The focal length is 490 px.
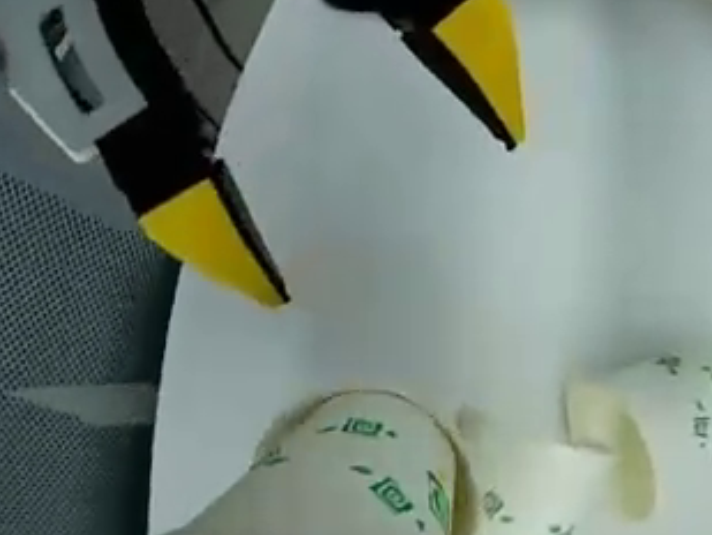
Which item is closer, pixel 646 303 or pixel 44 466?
pixel 646 303

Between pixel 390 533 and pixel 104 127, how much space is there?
0.109m

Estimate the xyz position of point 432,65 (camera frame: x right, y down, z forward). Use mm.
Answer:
(19, -56, 125)

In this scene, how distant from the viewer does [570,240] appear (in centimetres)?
24.7

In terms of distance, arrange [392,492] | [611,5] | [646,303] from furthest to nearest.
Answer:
[611,5] > [646,303] > [392,492]

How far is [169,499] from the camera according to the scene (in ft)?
0.784

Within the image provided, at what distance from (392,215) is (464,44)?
156mm

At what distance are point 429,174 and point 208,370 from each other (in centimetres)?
16.4

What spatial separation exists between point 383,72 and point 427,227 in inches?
4.43

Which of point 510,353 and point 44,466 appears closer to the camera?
point 510,353

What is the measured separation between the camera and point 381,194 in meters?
0.269

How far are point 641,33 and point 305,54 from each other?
24.2cm

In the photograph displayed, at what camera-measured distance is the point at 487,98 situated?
122 millimetres

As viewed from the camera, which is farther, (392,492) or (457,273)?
(457,273)

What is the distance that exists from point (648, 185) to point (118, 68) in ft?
0.901

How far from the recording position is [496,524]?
0.521 ft

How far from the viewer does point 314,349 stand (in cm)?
25.0

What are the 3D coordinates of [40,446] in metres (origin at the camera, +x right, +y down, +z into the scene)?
(-0.229, 0.112, 0.272)

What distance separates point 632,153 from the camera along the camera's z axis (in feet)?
0.842

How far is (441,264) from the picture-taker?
253mm

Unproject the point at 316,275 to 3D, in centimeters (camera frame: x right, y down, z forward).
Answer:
(-2.1, 0.4, 26.1)

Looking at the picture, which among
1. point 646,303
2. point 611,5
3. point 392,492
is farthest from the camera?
point 611,5

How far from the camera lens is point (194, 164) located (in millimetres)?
113
